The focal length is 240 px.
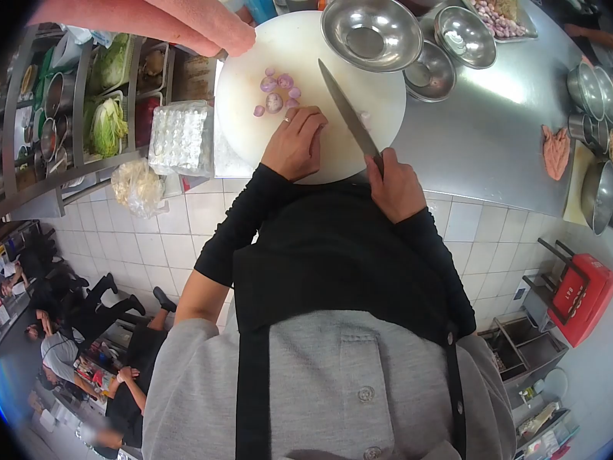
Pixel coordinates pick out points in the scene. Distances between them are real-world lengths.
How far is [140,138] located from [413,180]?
1.393 m

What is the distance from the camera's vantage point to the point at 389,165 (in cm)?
33.3

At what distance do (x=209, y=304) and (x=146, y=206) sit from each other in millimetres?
907

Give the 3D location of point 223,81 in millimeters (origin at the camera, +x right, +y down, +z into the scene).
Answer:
(-169, -294, 380)

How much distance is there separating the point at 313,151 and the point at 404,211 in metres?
0.182

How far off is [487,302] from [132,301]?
3.766m

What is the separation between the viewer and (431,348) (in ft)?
0.582

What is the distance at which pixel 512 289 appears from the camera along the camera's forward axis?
66.86 inches

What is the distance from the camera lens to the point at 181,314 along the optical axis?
12.78 inches

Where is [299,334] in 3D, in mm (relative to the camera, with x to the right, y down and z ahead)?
(-7, 92, 193)

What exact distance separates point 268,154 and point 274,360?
0.309m

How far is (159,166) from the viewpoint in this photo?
943 millimetres

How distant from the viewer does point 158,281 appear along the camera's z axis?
1802 millimetres

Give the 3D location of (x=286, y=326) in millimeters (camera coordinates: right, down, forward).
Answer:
(-19, 87, 200)

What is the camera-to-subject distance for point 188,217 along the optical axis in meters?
1.550

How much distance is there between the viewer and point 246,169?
1.789ft

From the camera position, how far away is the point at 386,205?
1.114ft
